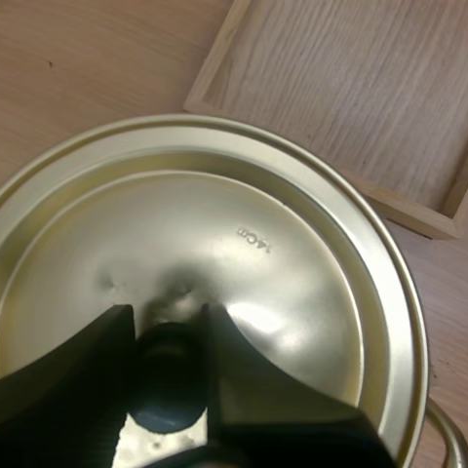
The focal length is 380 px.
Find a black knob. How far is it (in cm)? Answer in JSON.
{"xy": [170, 385], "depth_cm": 11.6}
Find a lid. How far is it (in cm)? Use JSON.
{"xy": [188, 235], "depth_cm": 14.0}
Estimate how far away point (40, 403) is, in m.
0.067
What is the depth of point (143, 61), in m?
0.222
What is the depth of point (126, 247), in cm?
14.0
